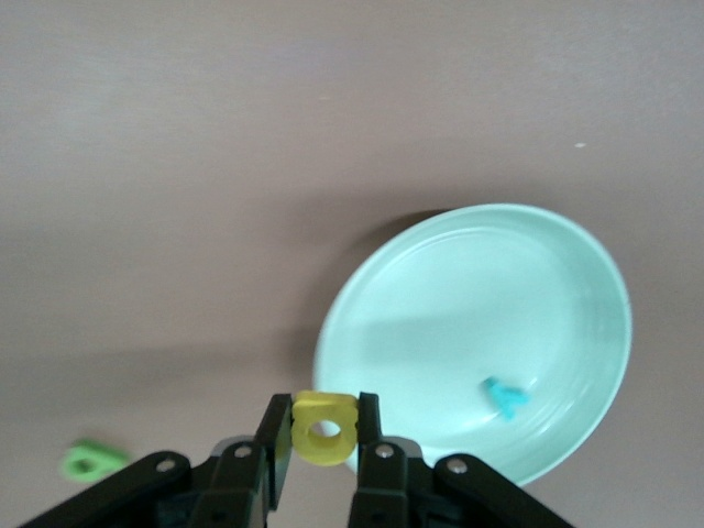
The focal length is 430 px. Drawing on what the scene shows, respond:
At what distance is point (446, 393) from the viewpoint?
0.284m

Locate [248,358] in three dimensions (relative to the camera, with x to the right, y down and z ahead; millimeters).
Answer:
(-66, 57, 265)

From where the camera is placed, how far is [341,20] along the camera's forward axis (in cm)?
22.1

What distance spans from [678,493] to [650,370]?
0.402 ft

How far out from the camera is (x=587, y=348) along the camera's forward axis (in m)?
0.279

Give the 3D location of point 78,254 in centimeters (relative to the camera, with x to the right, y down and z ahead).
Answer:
(-15.4, -0.6, 23.5)

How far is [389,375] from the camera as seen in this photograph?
0.273 metres

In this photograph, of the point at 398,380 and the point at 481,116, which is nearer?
the point at 481,116

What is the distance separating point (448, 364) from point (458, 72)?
0.583ft

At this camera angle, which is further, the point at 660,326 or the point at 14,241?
the point at 660,326

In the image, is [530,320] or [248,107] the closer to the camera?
[248,107]

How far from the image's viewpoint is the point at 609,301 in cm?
26.1

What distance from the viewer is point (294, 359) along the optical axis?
0.881ft

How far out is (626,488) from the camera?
33.3cm

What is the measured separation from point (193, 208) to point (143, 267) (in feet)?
0.149

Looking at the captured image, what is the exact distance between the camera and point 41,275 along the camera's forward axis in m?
0.236

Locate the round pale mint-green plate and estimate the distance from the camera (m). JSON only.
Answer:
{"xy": [571, 274], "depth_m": 0.262}

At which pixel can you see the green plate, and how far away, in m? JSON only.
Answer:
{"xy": [550, 286], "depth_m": 0.270}

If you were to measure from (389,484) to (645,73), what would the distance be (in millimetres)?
274
